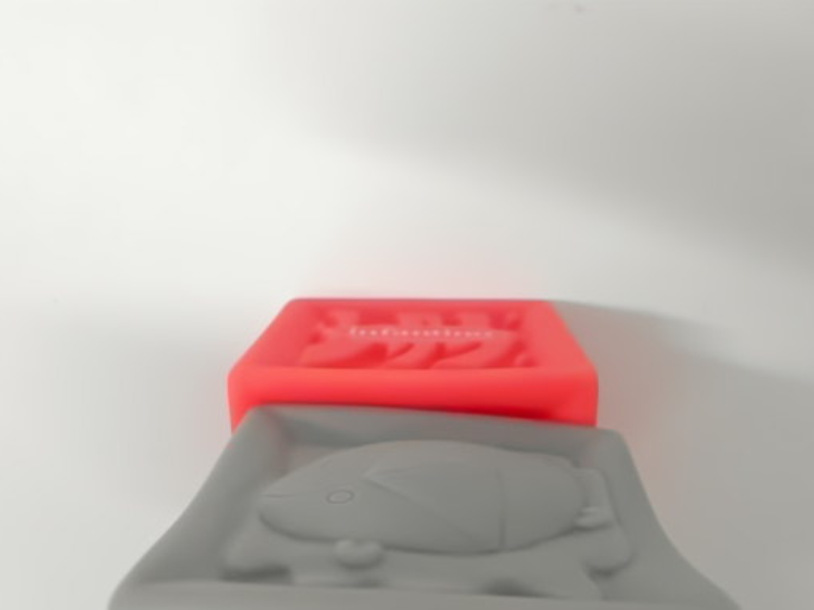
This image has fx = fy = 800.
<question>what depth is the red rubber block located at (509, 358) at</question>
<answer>The camera sees the red rubber block located at (509, 358) at a depth of 0.125 m.</answer>
